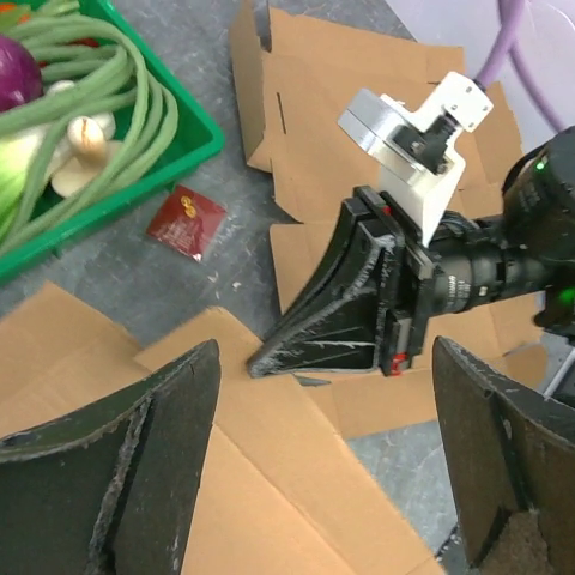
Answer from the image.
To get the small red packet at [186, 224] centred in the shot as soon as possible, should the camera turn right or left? left
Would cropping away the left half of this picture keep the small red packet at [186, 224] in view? no
